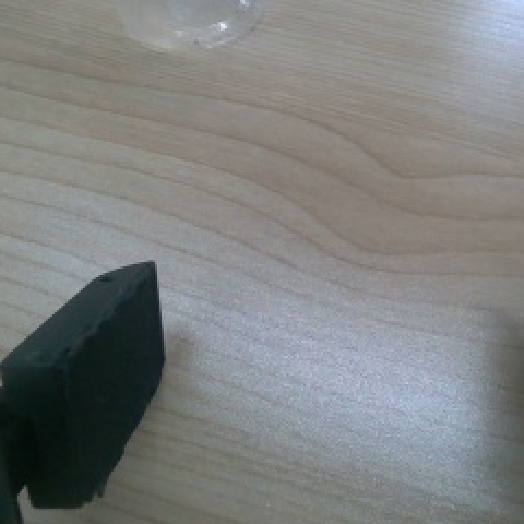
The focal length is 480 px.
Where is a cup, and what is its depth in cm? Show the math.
Location: (171, 25)
Opposite edges: (125, 25), (254, 25)
Apparent span = 254 - 125 = 129 px
Real span ≈ 4.2 cm
Distance = focal length * real span / apparent span = 480 * 4.2 / 129 = 15.6 cm
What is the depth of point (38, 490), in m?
0.062
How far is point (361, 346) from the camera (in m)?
0.103
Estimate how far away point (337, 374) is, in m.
0.100
